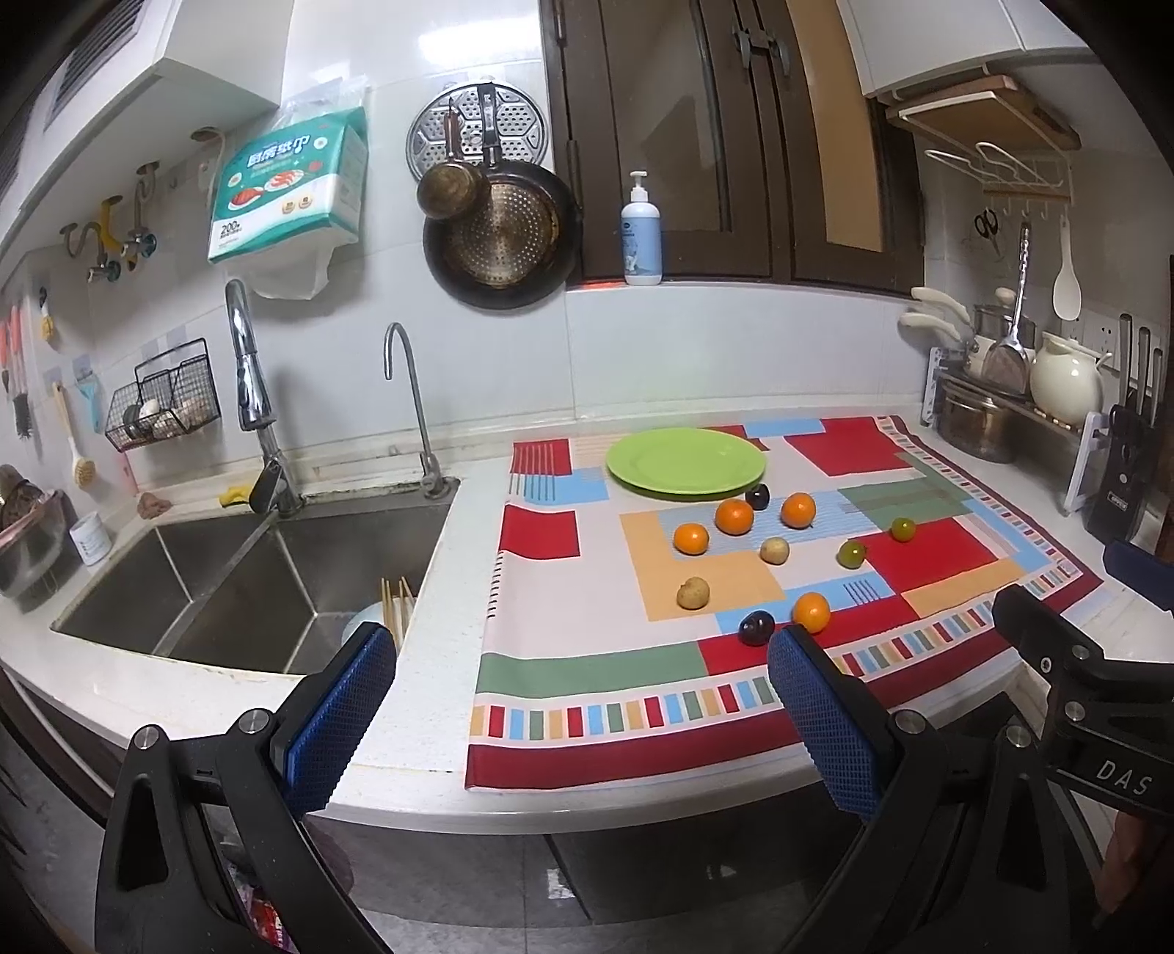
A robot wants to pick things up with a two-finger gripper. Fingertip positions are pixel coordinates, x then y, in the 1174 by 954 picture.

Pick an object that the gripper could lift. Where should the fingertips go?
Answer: [[668, 611], [718, 590]]

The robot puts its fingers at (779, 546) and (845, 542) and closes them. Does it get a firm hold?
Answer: No

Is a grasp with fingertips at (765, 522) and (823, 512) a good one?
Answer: Yes

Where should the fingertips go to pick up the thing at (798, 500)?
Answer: [[765, 521], [827, 517]]

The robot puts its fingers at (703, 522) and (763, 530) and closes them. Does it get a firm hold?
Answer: Yes

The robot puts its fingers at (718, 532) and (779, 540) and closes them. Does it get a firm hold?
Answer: No

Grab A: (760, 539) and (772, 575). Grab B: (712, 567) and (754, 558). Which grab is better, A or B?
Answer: A

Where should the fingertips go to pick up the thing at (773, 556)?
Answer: [[739, 556], [808, 556]]

